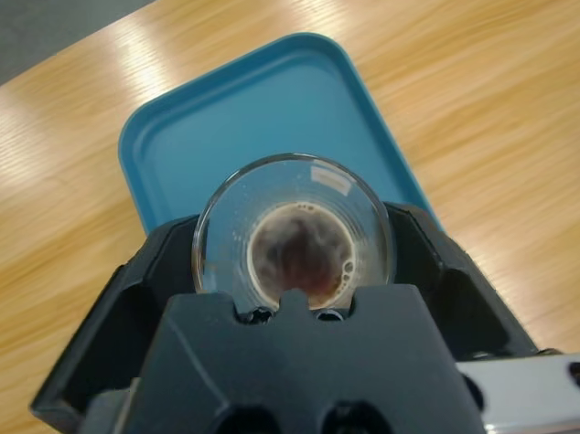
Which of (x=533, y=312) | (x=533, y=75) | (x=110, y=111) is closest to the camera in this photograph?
(x=533, y=312)

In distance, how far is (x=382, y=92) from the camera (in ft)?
0.635

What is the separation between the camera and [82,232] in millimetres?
202

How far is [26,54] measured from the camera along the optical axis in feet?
3.915

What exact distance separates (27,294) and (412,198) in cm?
28.2

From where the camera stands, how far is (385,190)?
0.179 metres

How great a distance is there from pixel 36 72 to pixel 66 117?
60 millimetres

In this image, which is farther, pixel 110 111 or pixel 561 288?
pixel 110 111

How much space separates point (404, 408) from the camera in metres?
0.038

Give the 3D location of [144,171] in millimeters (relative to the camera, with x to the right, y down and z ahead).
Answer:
(-107, -33, 204)

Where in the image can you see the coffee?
(299,254)

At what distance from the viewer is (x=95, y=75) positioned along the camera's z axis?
0.225m

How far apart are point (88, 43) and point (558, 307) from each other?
1.289 ft

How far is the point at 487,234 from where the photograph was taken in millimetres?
168

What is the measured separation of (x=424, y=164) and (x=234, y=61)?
0.149 m

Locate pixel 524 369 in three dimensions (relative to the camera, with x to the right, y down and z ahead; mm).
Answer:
(43, 28, 46)

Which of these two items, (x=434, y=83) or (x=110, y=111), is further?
(x=110, y=111)

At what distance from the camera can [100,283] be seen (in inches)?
7.59
